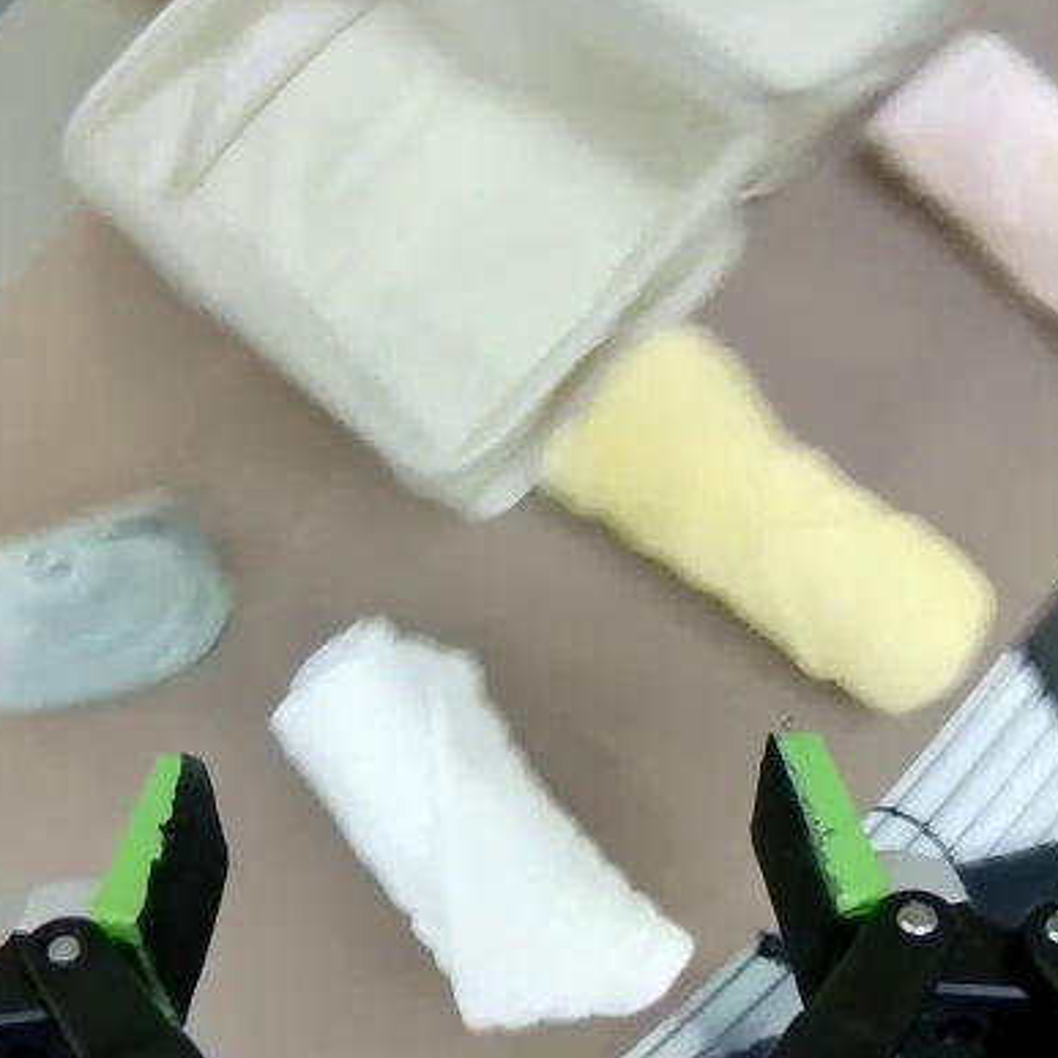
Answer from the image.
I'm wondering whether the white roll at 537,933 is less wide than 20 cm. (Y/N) Y
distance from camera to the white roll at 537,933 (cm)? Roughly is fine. 44 cm or so.
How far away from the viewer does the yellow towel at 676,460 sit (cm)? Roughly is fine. 45 cm, roughly.
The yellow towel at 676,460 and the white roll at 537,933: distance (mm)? approx 233 mm
